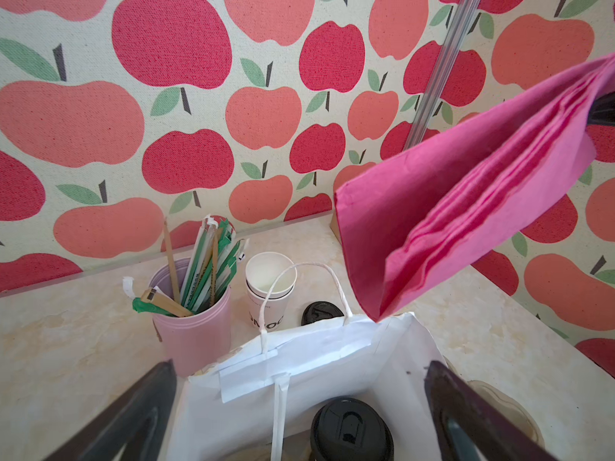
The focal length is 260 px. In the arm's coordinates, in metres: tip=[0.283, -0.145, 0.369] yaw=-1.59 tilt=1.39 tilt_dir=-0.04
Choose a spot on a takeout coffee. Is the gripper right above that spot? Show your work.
Takeout coffee: at (351, 433)
Going straight down, the gripper lands: below the picture
Offset right in the picture ≈ 0.085 m
Offset up in the picture ≈ 0.050 m
Picture right, in the arm's axes = (cos(yaw), sin(yaw)) = (cos(-1.59), sin(-1.59)) = (-0.019, -1.000)
Picture up, in the arm's axes = (-sin(yaw), cos(yaw)) = (1.000, -0.019)
Move = offset right × picture right + offset up × picture up = 0.085 × (-0.019, -1.000) + 0.050 × (1.000, -0.019) = (0.048, -0.086) m
Goal = tip + move = (0.283, -0.145) + (0.048, -0.086) = (0.331, -0.231) m
Distance to move = √(0.048² + (-0.086)²) = 0.098 m
Lined up (within 0.02 m)? 0.098 ≥ 0.02, so no
